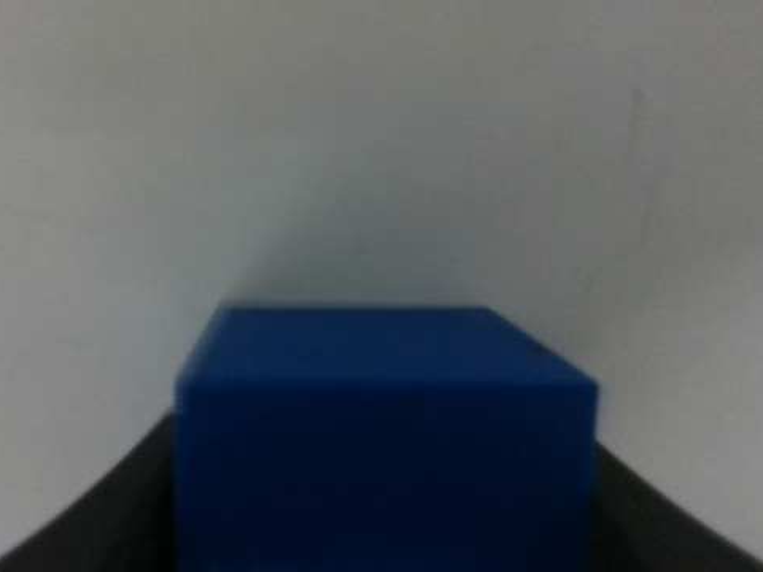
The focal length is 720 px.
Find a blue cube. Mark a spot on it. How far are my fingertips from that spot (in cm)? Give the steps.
Where the fingertips would meet: pixel (363, 476), depth ≈ 11.9 cm
Blue cube: pixel (383, 445), depth ≈ 9.3 cm
Ahead = object depth - fingertip depth = 9.3 - 11.9 = -2.6 cm
Right of the fingertips ≈ 0.1 cm
Down from the fingertips ≈ -1.1 cm
Straight-line distance = sqrt(ahead^2 + right^2 + down^2) = sqrt((-2.6)^2 + 0.1^2 + (-1.1)^2) = 2.8 cm
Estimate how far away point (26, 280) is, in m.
0.15
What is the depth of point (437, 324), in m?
0.13
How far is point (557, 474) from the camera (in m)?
0.09
